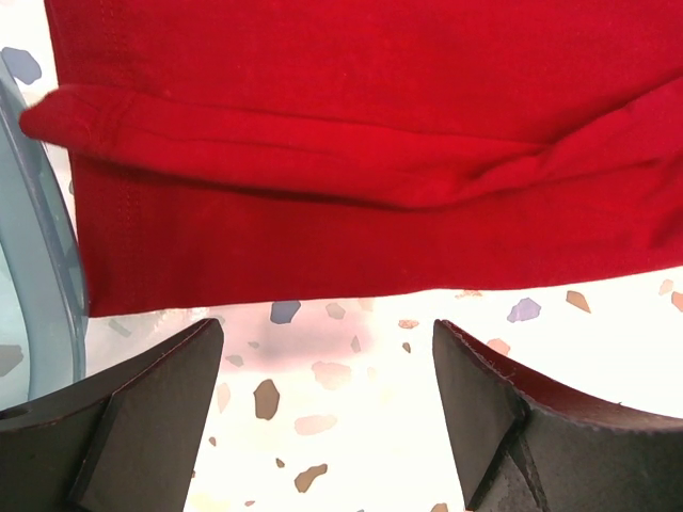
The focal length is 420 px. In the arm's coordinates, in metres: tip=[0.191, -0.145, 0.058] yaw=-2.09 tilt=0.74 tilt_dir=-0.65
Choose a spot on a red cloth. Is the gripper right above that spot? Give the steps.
Red cloth: at (271, 149)
Where the gripper would land: (316, 300)
Offset right in the picture ≈ -0.020 m
Offset up in the picture ≈ 0.067 m
Picture right, in the arm's axes = (cos(yaw), sin(yaw)) = (cos(-2.09), sin(-2.09)) = (-0.496, -0.868)
Picture up, in the arm's axes = (-sin(yaw), cos(yaw)) = (0.868, -0.496)
Move = offset right * picture right + offset up * picture up = -0.020 * (-0.496, -0.868) + 0.067 * (0.868, -0.496) = (0.068, -0.016) m
Target = tip + move = (0.191, -0.145) + (0.068, -0.016) = (0.259, -0.161) m
Length of the move = sqrt(0.068^2 + (-0.016)^2) = 0.070 m
Lined up (within 0.02 m)? 0.070 >= 0.02, so no
